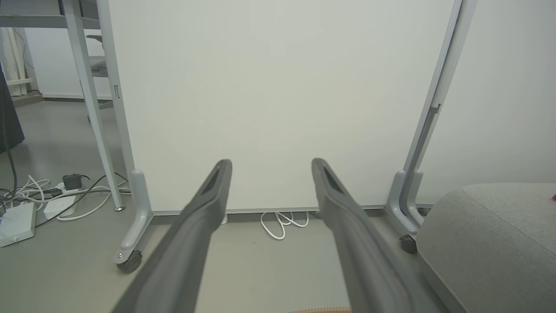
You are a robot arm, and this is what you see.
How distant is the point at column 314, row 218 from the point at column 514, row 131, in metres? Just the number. 0.882
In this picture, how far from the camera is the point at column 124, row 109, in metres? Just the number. 0.611
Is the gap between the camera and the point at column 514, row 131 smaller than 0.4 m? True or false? False.
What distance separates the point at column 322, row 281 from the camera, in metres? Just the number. 0.635
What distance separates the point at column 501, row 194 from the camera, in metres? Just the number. 0.481
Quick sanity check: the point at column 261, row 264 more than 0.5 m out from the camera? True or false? True.
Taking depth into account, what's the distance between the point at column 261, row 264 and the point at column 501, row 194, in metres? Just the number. 0.671
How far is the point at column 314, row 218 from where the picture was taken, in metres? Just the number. 0.890
